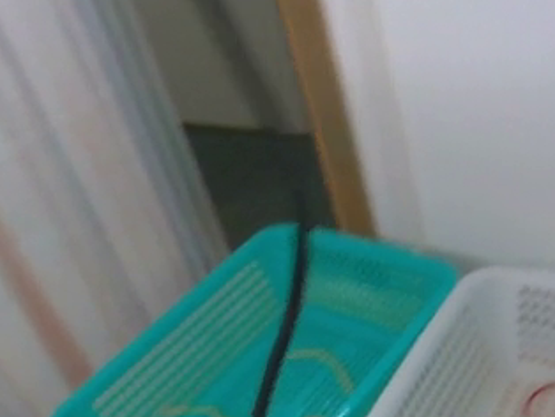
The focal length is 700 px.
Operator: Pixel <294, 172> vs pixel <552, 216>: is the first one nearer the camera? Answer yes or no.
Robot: no
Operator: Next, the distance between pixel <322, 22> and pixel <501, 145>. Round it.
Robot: Looks like 23 cm.
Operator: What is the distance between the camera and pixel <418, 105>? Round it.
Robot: About 74 cm from the camera.
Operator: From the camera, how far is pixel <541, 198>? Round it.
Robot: Close to 70 cm.
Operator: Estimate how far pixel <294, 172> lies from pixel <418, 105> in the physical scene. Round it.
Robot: Looks like 213 cm.
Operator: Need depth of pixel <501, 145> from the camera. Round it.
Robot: Roughly 70 cm from the viewpoint.
